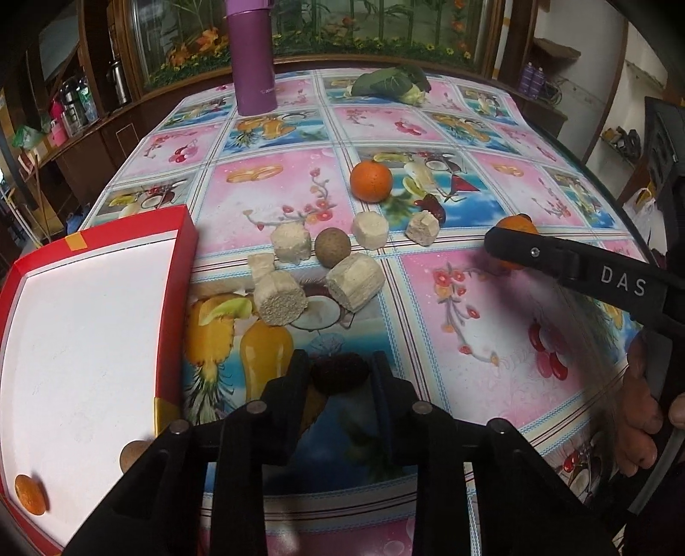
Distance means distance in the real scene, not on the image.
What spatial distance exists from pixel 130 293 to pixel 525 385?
0.847ft

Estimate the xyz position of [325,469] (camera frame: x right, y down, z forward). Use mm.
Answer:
(-6, 82, 100)

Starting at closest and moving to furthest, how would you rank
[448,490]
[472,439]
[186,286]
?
[448,490], [472,439], [186,286]

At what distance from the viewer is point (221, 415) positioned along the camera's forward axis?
0.367 ft

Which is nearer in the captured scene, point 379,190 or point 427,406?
point 427,406

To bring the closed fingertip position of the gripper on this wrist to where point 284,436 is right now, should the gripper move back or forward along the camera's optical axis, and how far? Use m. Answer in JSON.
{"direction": "back", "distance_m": 0.061}

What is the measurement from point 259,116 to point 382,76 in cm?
22.3

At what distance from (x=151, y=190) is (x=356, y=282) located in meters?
0.249

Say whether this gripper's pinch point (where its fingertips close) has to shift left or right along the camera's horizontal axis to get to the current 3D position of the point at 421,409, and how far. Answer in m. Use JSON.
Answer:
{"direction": "right", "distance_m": 0.027}

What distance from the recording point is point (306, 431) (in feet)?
0.361

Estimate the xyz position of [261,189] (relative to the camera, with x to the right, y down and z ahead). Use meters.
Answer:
(-0.067, -0.086, 0.208)

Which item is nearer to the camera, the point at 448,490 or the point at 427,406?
the point at 448,490

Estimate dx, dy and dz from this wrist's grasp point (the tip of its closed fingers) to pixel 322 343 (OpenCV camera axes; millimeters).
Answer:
(-9, -7, 5)

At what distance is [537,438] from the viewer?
0.326 ft

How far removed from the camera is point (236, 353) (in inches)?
5.15

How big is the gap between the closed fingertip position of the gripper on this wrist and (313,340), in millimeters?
17

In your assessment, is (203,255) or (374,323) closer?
(374,323)

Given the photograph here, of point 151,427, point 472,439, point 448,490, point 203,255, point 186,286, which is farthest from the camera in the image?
point 203,255

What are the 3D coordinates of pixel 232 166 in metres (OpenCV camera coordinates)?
(-0.108, -0.125, 0.231)

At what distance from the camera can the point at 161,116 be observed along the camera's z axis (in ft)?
2.834

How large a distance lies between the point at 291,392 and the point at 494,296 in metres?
0.139

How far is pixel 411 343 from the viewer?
0.136 metres

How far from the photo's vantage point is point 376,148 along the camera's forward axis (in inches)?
9.84

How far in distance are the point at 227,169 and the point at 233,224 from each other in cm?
8.9

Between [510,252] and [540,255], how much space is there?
2.4 centimetres

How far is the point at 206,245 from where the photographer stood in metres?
0.173

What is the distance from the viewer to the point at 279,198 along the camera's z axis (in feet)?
0.659
